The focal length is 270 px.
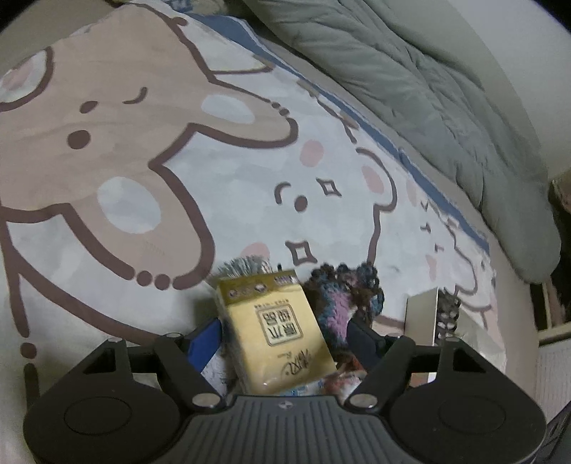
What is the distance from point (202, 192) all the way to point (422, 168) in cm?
50.5

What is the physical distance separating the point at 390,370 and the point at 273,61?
1.427ft

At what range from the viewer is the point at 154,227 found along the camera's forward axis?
19.2cm

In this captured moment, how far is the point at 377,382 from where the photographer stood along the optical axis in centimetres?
6.9

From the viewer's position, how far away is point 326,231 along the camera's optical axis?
28.4 centimetres

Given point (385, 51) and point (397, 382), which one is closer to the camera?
point (397, 382)

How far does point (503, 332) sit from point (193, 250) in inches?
31.79

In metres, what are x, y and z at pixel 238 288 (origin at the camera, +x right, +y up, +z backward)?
(-0.025, -0.015, -0.144)

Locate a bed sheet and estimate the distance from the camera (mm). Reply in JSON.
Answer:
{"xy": [232, 171], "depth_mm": 247}

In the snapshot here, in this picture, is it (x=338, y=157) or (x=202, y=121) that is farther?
(x=338, y=157)

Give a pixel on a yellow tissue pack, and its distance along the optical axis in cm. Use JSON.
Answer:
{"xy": [278, 328], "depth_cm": 13.9}

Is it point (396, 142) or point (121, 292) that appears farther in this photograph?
point (396, 142)

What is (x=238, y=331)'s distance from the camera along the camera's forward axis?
13.1 cm

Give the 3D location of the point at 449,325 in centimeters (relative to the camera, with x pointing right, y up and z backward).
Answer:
(21.2, -8.3, -28.9)

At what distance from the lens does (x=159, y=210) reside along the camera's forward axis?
7.84 inches

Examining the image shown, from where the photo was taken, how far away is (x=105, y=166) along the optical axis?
182 mm

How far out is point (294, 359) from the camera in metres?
0.13

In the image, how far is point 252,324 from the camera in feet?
0.44

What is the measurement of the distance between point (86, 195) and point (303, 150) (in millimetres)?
243
